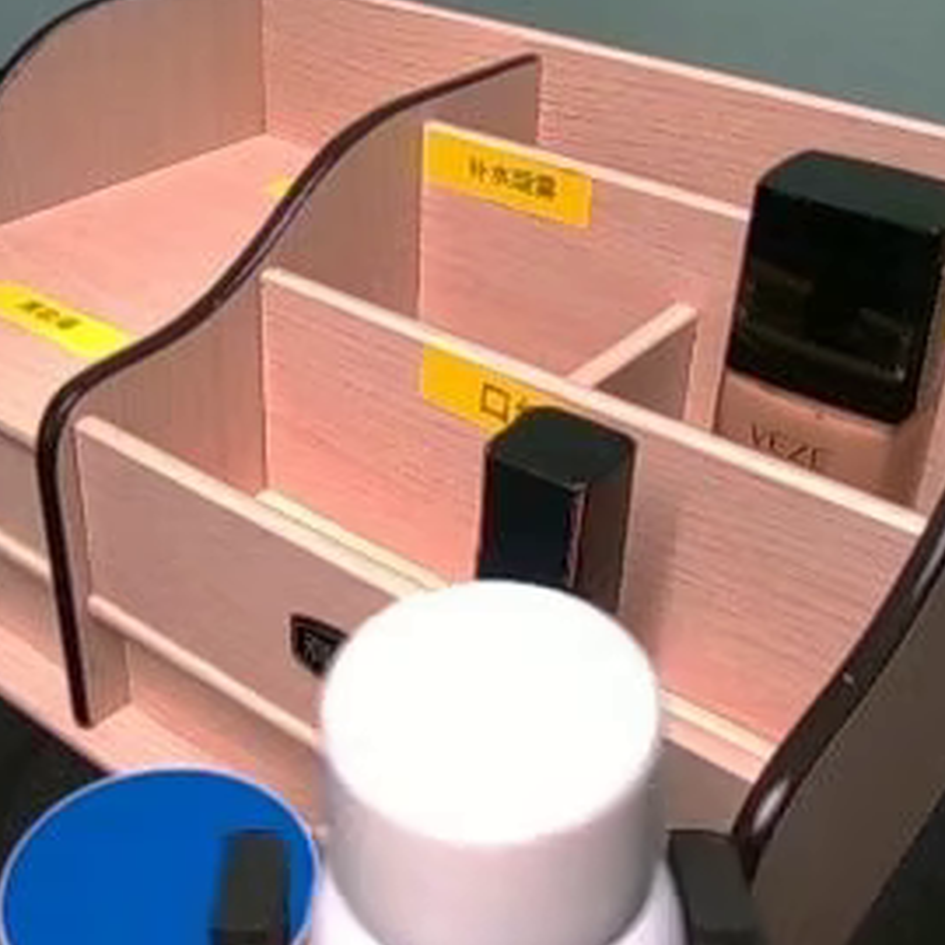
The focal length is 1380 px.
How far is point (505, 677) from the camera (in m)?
0.137
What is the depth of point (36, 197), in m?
0.394
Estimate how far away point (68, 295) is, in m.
0.351
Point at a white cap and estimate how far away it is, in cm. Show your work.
Pixel: (488, 708)
Edge pixels: (332, 785), (654, 776)
Span in pixels = sqrt((654 - 332)**2 + (785 - 776)**2) = 322 px
Actual span ~ 3.0 cm
Distance = focal length * actual span / span in pixels = 1380 * 3.0 / 322 = 12.9 cm
